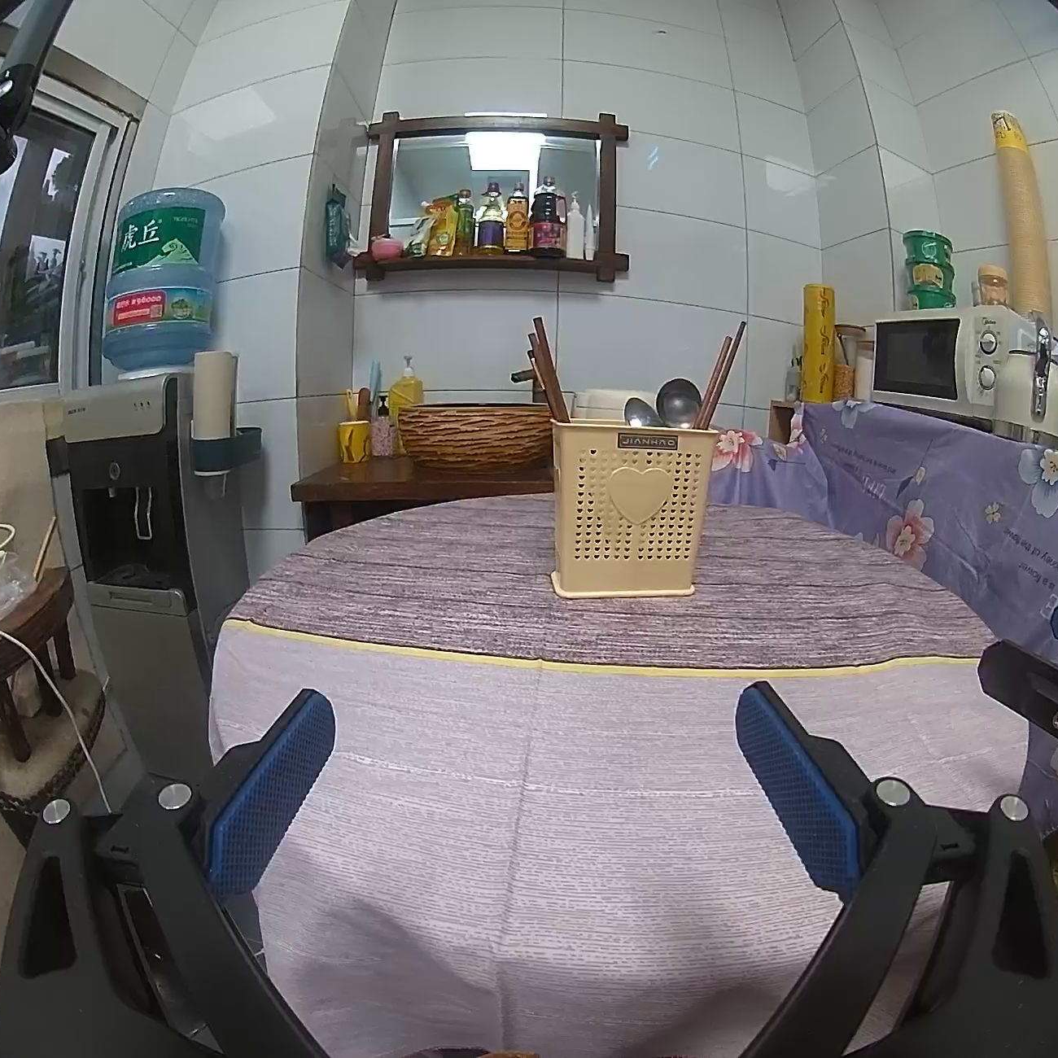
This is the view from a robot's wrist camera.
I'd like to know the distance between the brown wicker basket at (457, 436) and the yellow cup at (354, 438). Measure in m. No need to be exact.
0.38

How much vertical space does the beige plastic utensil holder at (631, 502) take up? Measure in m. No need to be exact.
0.14

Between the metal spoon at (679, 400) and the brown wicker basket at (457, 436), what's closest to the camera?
metal spoon

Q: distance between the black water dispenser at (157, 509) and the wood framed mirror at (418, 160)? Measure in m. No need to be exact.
1.22

